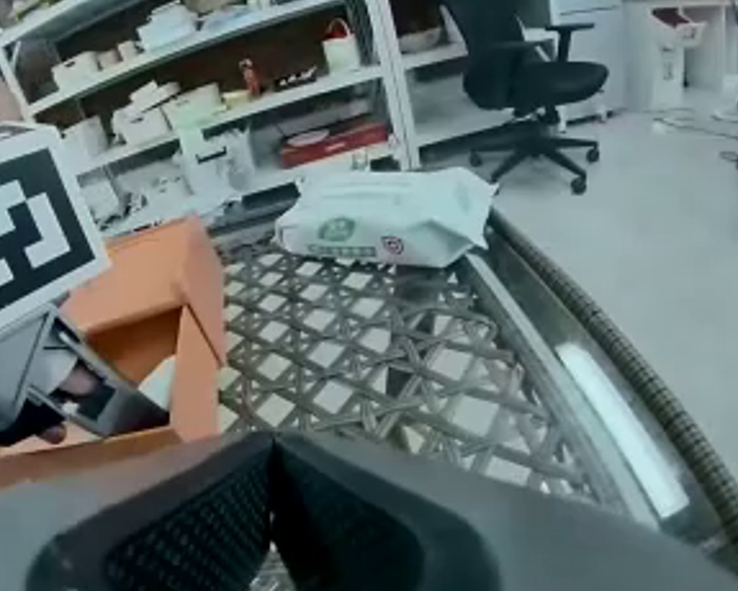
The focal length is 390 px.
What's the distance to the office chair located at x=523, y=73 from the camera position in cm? 152.9 centimetres
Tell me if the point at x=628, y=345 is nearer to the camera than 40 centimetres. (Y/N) Y
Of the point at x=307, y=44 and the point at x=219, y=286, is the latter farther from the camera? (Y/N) N
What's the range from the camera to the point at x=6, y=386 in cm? 11.2 centimetres
